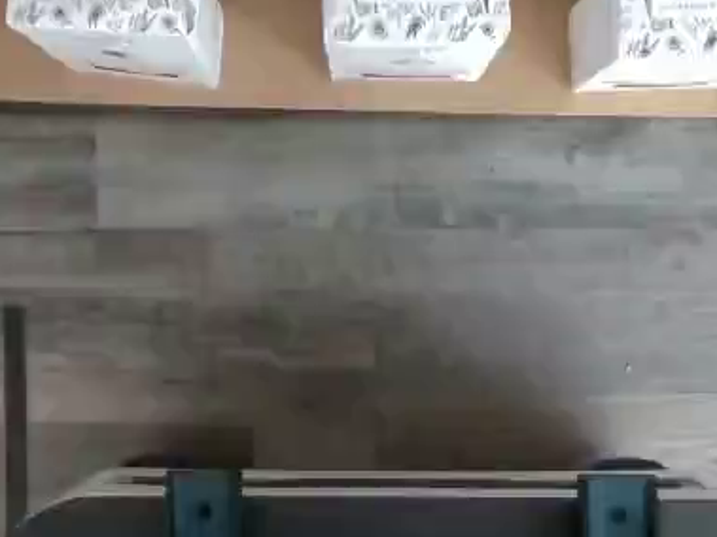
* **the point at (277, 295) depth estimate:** 1001 millimetres
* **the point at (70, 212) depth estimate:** 998 millimetres
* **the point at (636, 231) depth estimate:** 997 millimetres
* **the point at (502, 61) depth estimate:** 905 millimetres
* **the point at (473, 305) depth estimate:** 1000 millimetres
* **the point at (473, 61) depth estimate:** 803 millimetres
